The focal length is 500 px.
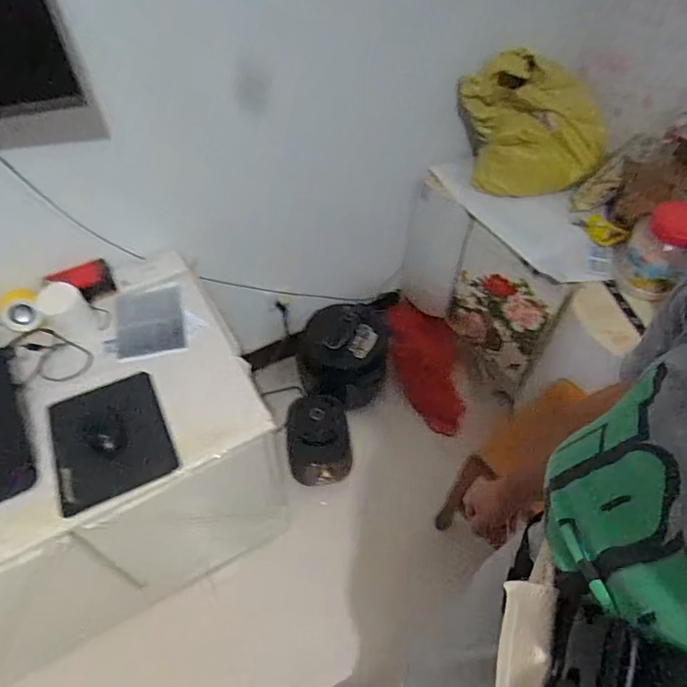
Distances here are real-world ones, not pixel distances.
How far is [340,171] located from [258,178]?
0.226 meters

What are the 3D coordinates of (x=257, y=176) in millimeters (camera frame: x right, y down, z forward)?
(-233, -454, 1354)

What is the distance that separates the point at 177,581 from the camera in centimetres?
126.3

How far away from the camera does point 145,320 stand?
1.107 m

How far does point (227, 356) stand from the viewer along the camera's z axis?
1.047m

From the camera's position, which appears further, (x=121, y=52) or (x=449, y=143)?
(x=449, y=143)

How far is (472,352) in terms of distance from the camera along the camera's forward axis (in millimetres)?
1650

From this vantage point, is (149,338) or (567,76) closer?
(149,338)

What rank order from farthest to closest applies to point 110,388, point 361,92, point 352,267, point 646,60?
1. point 352,267
2. point 646,60
3. point 361,92
4. point 110,388

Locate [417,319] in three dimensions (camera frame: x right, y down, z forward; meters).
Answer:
(0.247, -0.081, 1.656)

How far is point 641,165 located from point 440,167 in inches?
19.17

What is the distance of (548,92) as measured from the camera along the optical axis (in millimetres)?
1292

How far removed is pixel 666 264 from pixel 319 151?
0.863 m

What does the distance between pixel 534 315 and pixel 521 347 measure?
0.138 meters

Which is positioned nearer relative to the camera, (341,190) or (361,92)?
(361,92)

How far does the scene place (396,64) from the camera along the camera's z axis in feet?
3.410

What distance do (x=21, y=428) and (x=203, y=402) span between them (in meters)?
0.325

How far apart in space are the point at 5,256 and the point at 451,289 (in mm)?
1175

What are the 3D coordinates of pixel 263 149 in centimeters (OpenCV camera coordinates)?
(-20.3, -49.4, 127.0)

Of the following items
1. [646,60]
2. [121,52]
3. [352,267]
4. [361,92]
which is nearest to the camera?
[121,52]

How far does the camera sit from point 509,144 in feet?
4.173

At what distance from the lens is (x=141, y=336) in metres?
1.079

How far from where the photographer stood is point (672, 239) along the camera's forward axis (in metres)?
1.066
